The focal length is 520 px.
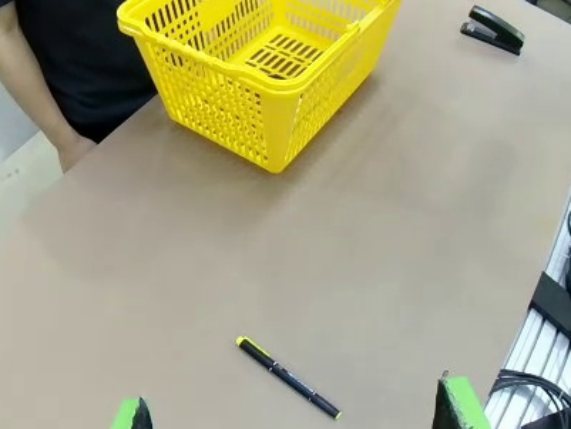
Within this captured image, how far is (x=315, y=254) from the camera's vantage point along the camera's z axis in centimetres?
60.5

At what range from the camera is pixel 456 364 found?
21.00 inches

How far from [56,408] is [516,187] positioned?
2.132 ft

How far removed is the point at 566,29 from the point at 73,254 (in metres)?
1.025

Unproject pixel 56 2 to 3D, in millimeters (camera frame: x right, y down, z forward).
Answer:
(-337, -321, 674)

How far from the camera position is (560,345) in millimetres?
699

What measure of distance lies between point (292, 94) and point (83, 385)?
372mm

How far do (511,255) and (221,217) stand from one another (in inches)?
14.62

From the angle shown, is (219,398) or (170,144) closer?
(219,398)

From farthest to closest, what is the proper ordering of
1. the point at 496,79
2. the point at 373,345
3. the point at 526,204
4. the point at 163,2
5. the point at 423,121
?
1. the point at 496,79
2. the point at 423,121
3. the point at 526,204
4. the point at 163,2
5. the point at 373,345

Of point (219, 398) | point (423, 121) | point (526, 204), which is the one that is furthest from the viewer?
point (423, 121)

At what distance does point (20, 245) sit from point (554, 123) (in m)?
0.819

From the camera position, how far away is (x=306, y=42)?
0.822 meters

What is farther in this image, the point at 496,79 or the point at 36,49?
the point at 496,79

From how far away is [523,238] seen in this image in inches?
24.84

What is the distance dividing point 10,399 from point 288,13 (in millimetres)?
703

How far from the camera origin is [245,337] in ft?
1.781

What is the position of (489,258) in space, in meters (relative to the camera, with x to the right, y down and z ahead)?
(0.256, 0.053, 0.613)

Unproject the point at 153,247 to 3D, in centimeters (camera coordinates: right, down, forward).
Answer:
(-15.8, 3.8, 60.1)

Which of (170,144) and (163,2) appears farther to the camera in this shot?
(170,144)

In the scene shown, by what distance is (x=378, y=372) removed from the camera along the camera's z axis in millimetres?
526

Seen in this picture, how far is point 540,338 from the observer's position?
0.704 metres

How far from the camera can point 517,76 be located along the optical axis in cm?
82.2
